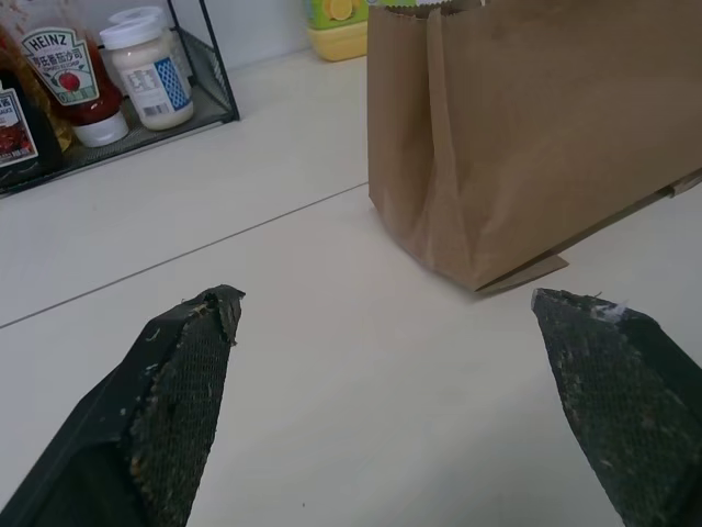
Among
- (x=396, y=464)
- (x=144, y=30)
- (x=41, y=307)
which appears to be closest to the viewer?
(x=396, y=464)

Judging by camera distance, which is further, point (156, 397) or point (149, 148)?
point (149, 148)

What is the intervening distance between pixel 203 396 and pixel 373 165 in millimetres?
190

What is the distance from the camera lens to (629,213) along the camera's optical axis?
24.9 cm

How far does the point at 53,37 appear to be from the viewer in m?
0.391

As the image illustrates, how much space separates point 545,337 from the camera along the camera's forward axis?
0.323 feet

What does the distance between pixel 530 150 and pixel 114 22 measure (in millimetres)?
454

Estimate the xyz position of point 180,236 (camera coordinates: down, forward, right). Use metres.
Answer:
(-0.020, 0.304, -0.120)

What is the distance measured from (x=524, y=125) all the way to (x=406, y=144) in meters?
0.056

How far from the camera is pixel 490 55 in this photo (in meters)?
0.191

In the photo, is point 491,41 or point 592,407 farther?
point 491,41

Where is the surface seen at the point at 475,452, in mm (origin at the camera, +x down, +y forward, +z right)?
(68, 157, 45)

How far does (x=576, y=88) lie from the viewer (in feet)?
0.690

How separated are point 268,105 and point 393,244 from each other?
0.298 m

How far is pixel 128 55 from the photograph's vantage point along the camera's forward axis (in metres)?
0.411

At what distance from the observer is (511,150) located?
20.2 cm

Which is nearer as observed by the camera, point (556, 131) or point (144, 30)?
point (556, 131)

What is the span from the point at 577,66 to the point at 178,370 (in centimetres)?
22.7

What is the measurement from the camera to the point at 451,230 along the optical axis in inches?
7.99

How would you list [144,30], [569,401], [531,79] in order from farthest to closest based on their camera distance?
[144,30] > [531,79] > [569,401]

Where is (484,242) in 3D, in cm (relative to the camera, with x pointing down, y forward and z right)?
(-1.1, 20.0, 6.1)

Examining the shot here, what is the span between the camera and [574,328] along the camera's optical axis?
0.086 m

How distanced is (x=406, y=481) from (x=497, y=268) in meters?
0.105
